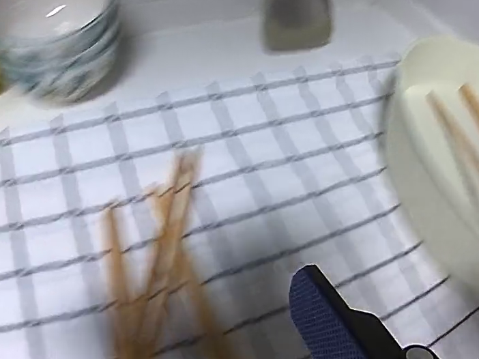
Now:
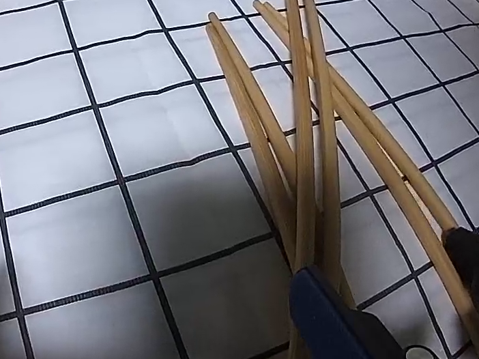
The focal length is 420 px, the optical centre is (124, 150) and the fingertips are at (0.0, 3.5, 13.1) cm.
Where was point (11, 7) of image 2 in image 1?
out of view
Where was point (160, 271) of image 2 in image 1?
out of view
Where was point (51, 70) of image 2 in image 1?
[2, 241]
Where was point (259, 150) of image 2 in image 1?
[119, 310]
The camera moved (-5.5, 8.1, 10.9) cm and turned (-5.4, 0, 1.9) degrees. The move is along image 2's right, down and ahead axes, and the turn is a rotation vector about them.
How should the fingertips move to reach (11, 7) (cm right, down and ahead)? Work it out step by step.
In image 1: out of view, so can't triangulate
Estimated depth ≈ 21.8 cm
Right of the camera ≈ -6.3 cm
Down from the camera ≈ -8.0 cm
Offset = (right, down, depth) - fingertips = (-6.3, -8.0, 21.8) - (0.0, 3.5, 13.1) = (-6.3, -11.5, 8.7) cm
Would the fingertips close on that exact spot? no
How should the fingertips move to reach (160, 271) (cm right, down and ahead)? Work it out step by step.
In image 1: out of view, so can't triangulate
Estimated depth ≈ 13.9 cm
Right of the camera = (x - centre x) × depth / focal length = (160 - 124) × 13.9 / 420 = 1.2 cm
Down from the camera = (y - centre y) × depth / focal length = (271 - 150) × 13.9 / 420 = 4.0 cm
Offset = (right, down, depth) - fingertips = (1.2, 4.0, 13.9) - (0.0, 3.5, 13.1) = (1.2, 0.5, 0.8) cm
Would the fingertips close on that exact spot? maybe
